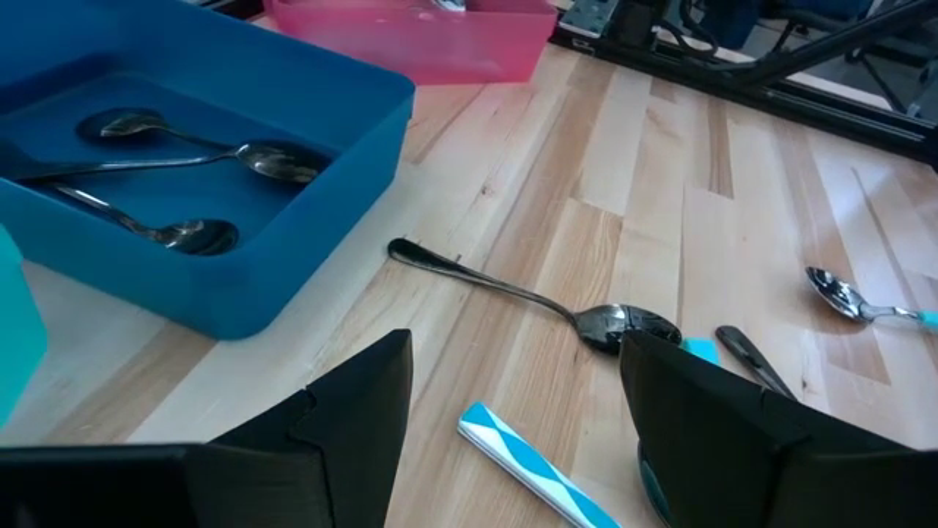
Input: moving the blue tray at <352, 162> right: does that increase its distance from the gripper? (yes/no)
Output: No.
Input: Horizontal direction for moving the blue tray at <352, 162> to the black spoon at <535, 299>? (left/right)
Output: Right.
Input: With respect to the picture, does the teal-striped spoon handle at <535, 470> head down or up to reach the blue tray at <352, 162>?
Output: Up.
